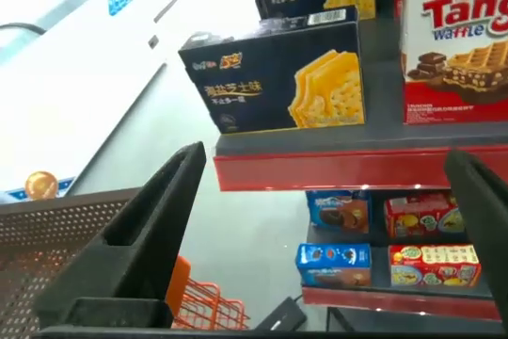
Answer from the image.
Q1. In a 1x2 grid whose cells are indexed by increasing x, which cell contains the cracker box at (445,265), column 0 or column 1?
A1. column 1

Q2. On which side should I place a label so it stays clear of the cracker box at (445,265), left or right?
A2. left

